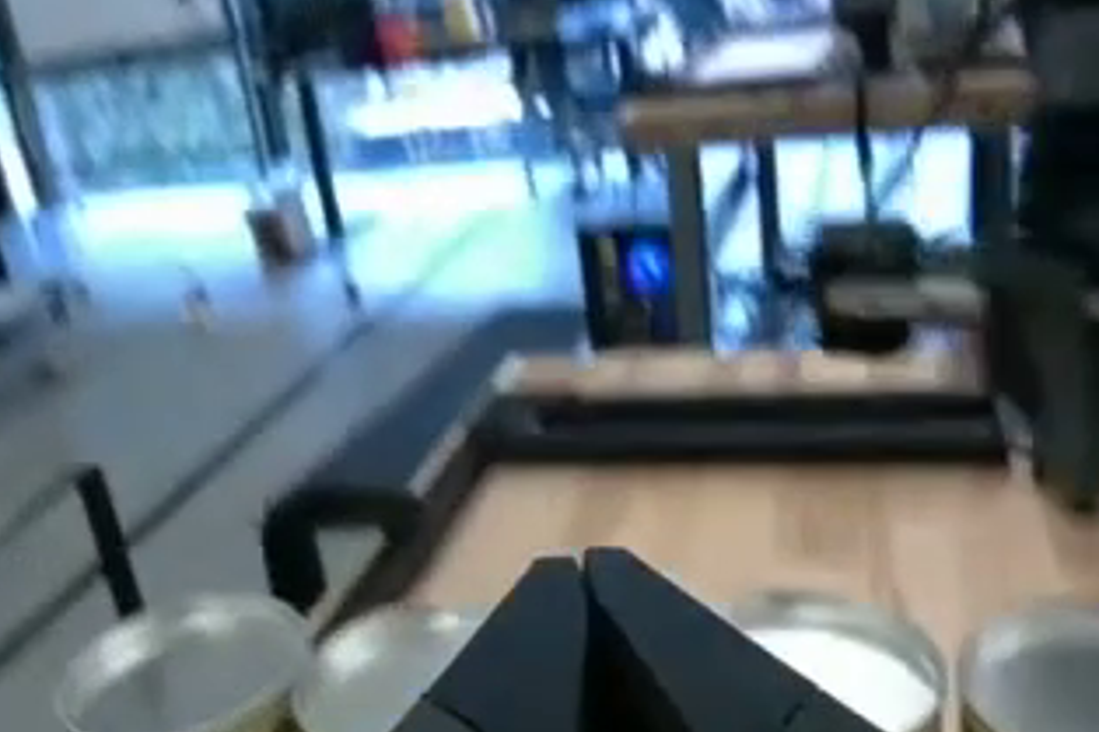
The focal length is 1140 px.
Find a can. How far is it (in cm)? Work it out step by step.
Position in the image: (173, 691)
Edges: (57, 715), (288, 709)
Span in the image = √((288 - 57)² + (715 - 709)²) = 231 px
Real span ≈ 6.1 cm
Distance = focal length × real span / span in the image = 1140 × 6.1 / 231 = 30.1 cm
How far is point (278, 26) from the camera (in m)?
4.211
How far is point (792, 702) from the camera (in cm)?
7.3
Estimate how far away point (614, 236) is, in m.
2.679
